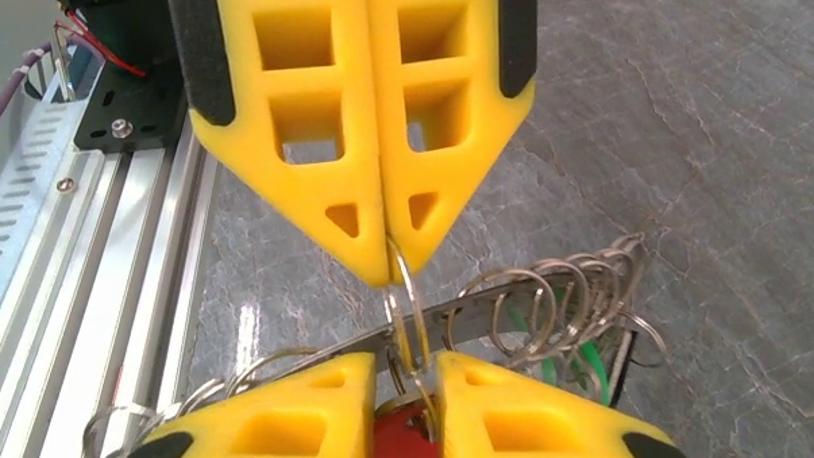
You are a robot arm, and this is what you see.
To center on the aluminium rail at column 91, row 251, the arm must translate left.
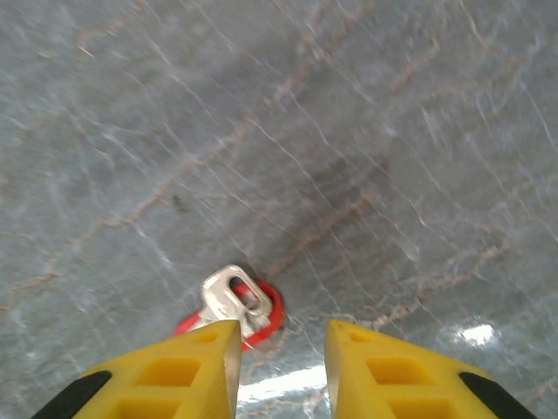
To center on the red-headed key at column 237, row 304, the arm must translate left.
